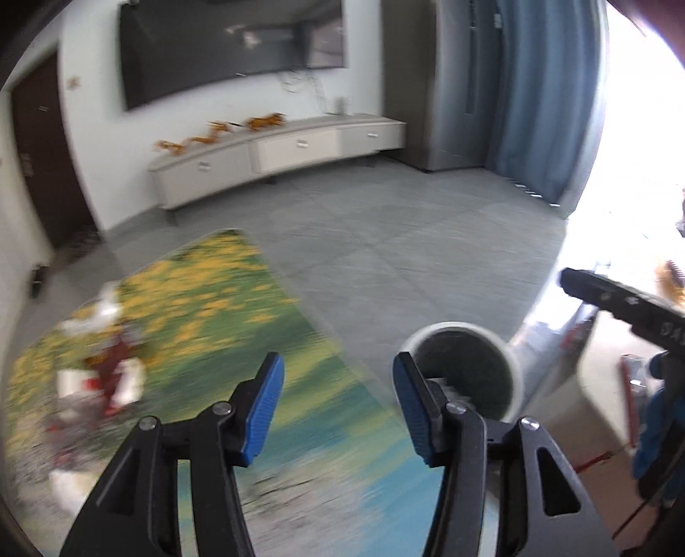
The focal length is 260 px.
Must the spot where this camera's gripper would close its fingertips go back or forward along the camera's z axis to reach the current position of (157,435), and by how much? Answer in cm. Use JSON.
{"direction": "back", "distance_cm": 7.4}

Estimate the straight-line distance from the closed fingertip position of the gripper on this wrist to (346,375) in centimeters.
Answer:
9.1

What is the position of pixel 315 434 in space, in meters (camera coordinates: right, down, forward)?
(-0.018, 0.110, 0.177)

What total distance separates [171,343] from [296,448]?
174 mm

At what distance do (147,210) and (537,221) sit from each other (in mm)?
2672

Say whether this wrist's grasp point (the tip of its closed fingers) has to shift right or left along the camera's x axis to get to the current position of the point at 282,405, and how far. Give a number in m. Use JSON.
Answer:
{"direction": "left", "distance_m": 0.045}

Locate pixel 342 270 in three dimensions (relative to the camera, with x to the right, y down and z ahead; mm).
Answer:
(15, -72, 1014)

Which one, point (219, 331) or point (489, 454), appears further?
point (219, 331)

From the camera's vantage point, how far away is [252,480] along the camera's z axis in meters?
0.148

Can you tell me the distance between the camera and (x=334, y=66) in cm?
137.7

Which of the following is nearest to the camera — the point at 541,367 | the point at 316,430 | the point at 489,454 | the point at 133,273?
the point at 489,454

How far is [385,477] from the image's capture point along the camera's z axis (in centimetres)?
15.0

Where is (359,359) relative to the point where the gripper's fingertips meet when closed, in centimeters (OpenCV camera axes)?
(6.0, 16.8, 60.4)

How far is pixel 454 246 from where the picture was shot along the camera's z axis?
1123mm

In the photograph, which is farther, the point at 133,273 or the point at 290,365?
the point at 133,273

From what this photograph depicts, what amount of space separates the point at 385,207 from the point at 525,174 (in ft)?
4.824

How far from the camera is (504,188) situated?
1.717m

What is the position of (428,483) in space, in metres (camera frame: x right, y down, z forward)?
(0.064, 0.139, 0.143)

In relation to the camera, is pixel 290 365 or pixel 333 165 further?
pixel 333 165

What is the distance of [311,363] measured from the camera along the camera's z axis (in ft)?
0.729

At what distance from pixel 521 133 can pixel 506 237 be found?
3.983 feet

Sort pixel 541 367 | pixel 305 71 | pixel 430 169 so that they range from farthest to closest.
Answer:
pixel 430 169 > pixel 305 71 > pixel 541 367

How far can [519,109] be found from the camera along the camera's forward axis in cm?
137.9

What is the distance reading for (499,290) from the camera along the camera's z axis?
920 mm

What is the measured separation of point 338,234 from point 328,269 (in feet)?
0.825

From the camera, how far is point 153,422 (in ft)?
0.199
